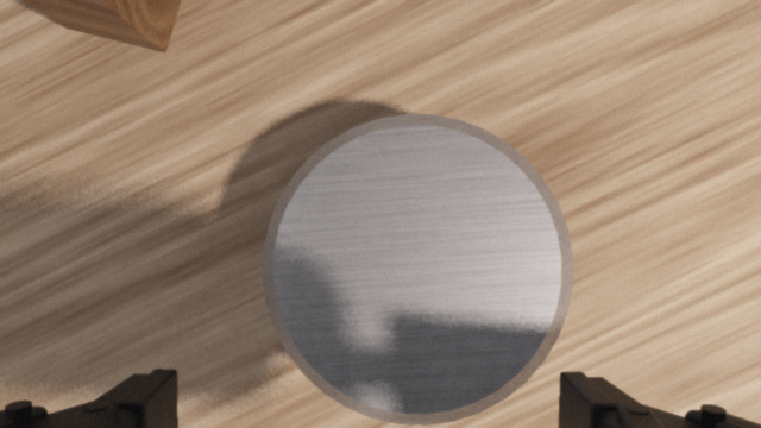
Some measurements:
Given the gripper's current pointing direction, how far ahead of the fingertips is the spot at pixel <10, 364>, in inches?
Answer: About 2.2 in.
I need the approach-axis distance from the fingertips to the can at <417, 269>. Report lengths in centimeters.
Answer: About 1.5 cm.
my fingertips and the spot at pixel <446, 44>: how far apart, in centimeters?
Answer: About 12.1 cm.
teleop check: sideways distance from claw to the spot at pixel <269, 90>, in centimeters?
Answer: Left 3.4 cm.
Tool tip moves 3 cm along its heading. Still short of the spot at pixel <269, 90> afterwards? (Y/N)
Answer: Y.
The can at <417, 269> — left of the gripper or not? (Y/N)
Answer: N.
